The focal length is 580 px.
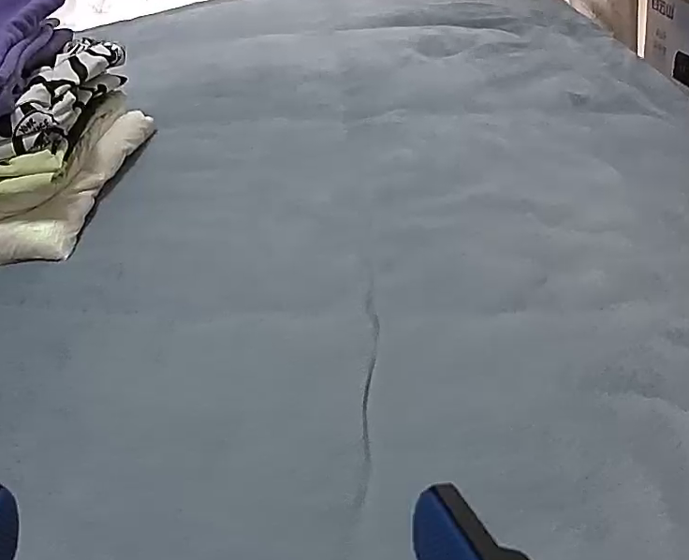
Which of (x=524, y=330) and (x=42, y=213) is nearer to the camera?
(x=524, y=330)

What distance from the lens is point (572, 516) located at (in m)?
0.29

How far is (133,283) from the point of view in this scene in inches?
19.34

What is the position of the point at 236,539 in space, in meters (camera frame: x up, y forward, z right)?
(-0.147, 0.297, -0.057)

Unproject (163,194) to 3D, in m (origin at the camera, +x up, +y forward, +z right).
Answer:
(0.097, 0.609, -0.197)

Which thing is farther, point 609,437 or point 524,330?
point 524,330

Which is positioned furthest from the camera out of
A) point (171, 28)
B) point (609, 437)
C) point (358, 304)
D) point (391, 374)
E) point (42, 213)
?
point (171, 28)

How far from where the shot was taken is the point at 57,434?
359 millimetres

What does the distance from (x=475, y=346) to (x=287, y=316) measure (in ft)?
0.48

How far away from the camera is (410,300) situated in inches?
17.76

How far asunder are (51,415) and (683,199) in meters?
0.65

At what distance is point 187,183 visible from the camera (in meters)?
0.62

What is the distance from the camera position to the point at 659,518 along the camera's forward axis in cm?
29.1

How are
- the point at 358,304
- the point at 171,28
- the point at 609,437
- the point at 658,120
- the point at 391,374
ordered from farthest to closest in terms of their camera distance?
the point at 171,28 > the point at 658,120 > the point at 358,304 > the point at 391,374 > the point at 609,437

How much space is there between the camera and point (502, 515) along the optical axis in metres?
0.30

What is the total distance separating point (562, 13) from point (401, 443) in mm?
1022

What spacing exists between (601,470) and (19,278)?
1.776 ft

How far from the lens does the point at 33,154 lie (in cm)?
52.1

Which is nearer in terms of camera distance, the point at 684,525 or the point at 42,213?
the point at 684,525

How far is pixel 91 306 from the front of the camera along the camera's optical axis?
46.8cm

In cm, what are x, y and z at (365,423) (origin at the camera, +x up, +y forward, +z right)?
(-9.1, 36.1, 1.5)

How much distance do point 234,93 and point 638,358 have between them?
0.65m

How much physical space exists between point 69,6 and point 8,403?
1336 millimetres
